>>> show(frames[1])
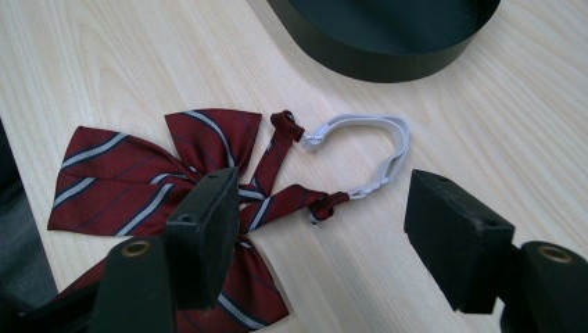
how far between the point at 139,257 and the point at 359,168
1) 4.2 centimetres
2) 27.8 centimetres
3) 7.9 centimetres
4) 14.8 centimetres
4) 14.8 centimetres
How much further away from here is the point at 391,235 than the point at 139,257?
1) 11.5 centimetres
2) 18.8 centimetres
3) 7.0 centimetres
1) 11.5 centimetres
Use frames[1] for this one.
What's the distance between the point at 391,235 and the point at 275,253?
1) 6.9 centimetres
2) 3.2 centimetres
1) 6.9 centimetres
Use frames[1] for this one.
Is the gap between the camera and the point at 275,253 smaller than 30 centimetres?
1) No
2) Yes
2) Yes
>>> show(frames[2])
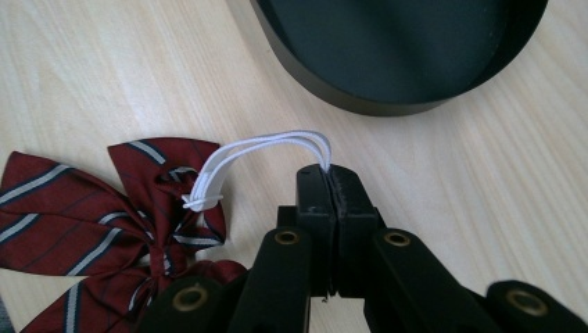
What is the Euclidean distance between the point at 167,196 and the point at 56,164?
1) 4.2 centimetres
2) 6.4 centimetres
2) 6.4 centimetres
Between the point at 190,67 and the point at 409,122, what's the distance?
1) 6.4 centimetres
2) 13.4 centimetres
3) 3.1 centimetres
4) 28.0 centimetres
2) 13.4 centimetres
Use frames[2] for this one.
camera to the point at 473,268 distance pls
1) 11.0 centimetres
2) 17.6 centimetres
2) 17.6 centimetres
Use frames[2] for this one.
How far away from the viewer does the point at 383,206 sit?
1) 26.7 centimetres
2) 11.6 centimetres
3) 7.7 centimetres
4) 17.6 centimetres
4) 17.6 centimetres
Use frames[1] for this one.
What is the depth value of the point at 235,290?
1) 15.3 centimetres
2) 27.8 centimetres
1) 15.3 centimetres
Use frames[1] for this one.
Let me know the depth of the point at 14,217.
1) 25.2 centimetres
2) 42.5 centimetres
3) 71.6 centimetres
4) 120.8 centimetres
1) 25.2 centimetres
